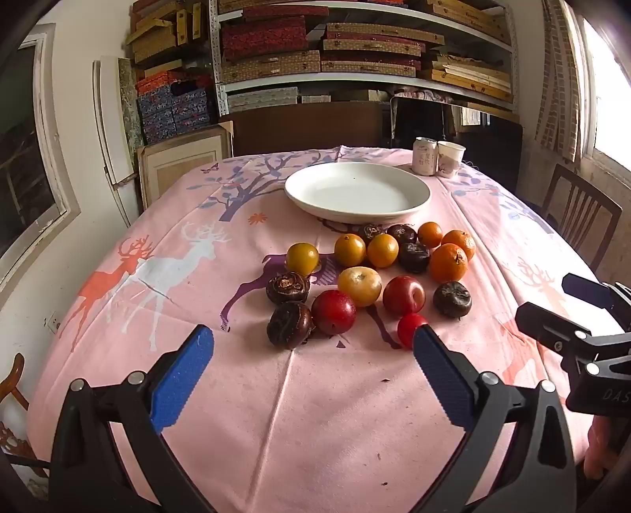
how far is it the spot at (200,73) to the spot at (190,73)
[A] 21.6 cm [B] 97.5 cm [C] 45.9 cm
[A]
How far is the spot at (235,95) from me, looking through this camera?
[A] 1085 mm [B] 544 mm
[A]
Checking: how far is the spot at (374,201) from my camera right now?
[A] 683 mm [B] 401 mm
[B]
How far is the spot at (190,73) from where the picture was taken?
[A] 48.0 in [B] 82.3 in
[A]
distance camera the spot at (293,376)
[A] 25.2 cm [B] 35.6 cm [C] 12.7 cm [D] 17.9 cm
[D]
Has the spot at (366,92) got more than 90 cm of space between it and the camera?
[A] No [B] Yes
[B]
